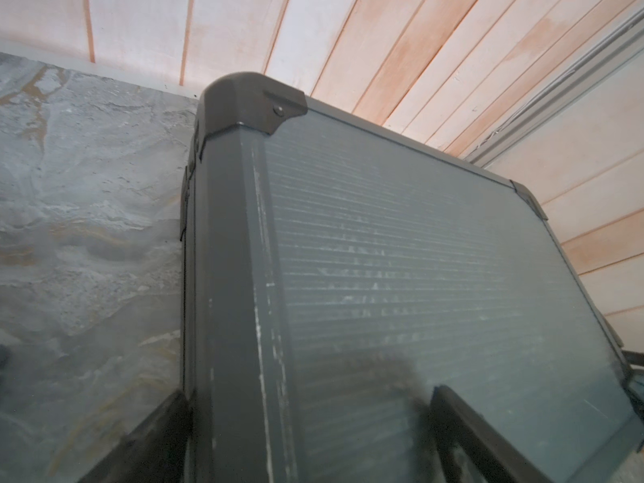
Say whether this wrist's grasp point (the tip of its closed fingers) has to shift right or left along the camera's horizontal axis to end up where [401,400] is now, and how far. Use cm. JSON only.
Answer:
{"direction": "right", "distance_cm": 2.9}

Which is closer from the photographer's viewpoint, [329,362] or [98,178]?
[329,362]

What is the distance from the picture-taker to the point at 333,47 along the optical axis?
309 mm

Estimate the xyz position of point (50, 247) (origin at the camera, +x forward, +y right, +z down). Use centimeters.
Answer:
(14.1, -14.7, 0.3)

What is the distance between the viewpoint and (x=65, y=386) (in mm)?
120

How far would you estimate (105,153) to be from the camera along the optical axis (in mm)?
179

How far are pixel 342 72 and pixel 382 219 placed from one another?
279mm

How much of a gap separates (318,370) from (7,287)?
16.0 centimetres

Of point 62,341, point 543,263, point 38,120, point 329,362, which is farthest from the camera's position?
point 543,263

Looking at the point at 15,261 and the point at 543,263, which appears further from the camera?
the point at 543,263

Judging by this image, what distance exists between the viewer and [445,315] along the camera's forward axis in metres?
0.124

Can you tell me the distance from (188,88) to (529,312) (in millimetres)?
345

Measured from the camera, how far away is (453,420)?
81 millimetres

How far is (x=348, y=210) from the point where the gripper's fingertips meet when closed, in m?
0.071

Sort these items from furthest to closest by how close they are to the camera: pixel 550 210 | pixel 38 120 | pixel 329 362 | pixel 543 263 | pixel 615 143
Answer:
pixel 550 210, pixel 615 143, pixel 543 263, pixel 38 120, pixel 329 362

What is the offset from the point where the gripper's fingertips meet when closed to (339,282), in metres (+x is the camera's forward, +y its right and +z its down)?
(0.002, 0.010, -0.038)

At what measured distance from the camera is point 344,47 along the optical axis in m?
0.313

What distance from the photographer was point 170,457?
3.01 inches

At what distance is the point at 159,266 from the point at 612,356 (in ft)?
1.170

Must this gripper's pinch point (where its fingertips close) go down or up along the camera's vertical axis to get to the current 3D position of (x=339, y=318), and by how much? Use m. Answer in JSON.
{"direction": "up", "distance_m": 0.028}

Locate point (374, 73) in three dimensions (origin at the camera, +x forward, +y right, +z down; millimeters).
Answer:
(350, 65, -200)

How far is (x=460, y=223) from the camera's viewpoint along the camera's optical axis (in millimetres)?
175

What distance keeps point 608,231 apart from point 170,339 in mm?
626

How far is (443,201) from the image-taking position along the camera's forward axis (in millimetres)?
174

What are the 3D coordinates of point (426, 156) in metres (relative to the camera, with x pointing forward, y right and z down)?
(0.193, 0.073, -0.056)

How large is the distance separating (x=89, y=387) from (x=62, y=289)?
0.163 ft

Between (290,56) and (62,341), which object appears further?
(290,56)
